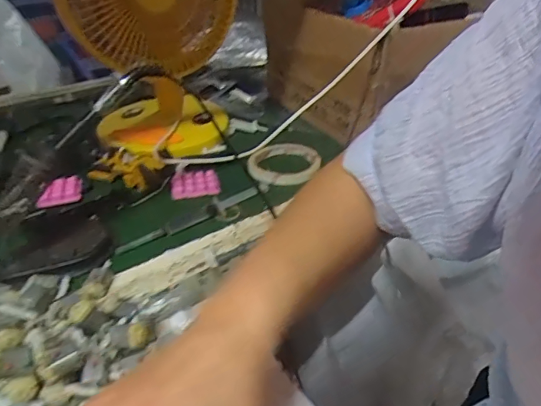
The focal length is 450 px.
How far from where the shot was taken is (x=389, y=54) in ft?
1.788

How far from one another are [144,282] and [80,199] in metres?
0.198

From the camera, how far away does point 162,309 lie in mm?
417

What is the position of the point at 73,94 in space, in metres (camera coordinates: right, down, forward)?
(-0.361, -0.200, 0.863)

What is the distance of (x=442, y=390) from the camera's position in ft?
2.761

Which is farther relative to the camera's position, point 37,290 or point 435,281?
point 435,281

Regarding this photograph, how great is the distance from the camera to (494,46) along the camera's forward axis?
251 mm

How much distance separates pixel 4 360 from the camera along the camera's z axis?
346mm

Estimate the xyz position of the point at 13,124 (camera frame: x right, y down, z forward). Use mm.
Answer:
(-401, -123, 741)

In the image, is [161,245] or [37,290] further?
[161,245]

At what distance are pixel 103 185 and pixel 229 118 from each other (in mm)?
229

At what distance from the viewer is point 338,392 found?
0.892 meters

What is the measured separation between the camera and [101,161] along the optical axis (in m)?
0.633

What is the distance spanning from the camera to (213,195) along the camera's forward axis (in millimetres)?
583

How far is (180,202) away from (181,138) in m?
0.123

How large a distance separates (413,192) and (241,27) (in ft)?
2.649

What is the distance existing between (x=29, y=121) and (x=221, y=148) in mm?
325

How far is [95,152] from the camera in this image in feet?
2.064

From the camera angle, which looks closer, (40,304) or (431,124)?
(431,124)

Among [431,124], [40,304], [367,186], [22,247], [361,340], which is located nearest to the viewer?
[431,124]

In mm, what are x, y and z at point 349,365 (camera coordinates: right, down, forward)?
(161, 327, 894)

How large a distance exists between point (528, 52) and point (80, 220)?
48.8 cm

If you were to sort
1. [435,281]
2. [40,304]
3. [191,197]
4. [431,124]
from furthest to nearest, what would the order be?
[435,281] > [191,197] > [40,304] > [431,124]
